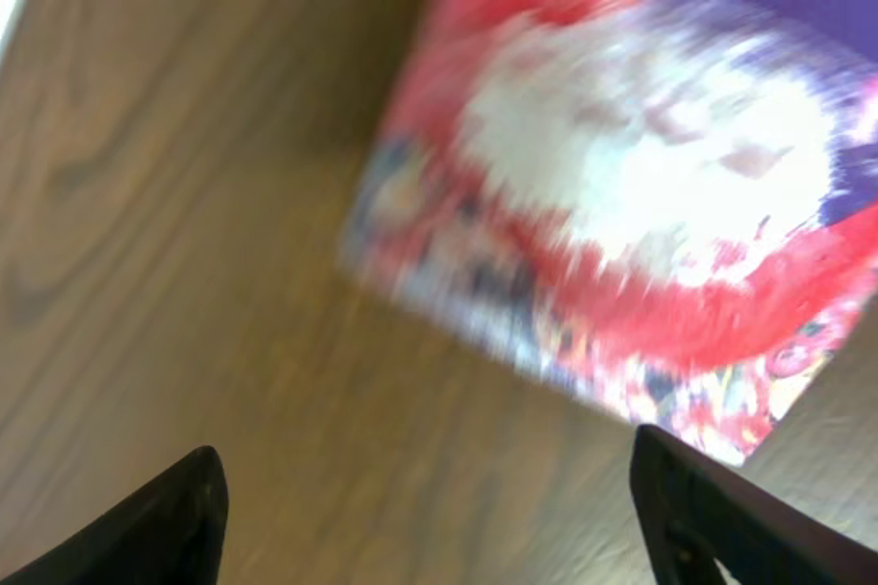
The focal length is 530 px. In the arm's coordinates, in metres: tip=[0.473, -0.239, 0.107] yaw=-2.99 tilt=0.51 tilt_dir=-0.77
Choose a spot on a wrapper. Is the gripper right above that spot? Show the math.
Wrapper: at (643, 212)
Where the gripper would land: (508, 376)
Error right in the picture ≈ 0.040 m
Error up in the picture ≈ 0.053 m
Picture right, in the arm's axes = (cos(yaw), sin(yaw)) = (cos(-2.99), sin(-2.99)) = (-0.989, -0.151)
Picture up, in the arm's axes = (-sin(yaw), cos(yaw)) = (0.151, -0.989)
Move = error right · picture right + error up · picture up = 0.040 · (-0.989, -0.151) + 0.053 · (0.151, -0.989) = (-0.032, -0.058) m
Target = tip + move = (0.473, -0.239) + (-0.032, -0.058) = (0.441, -0.297) m
Distance to move = √((-0.032)² + (-0.058)²) = 0.066 m
Lined up (within 0.02 m)? 0.066 ≥ 0.02, so no
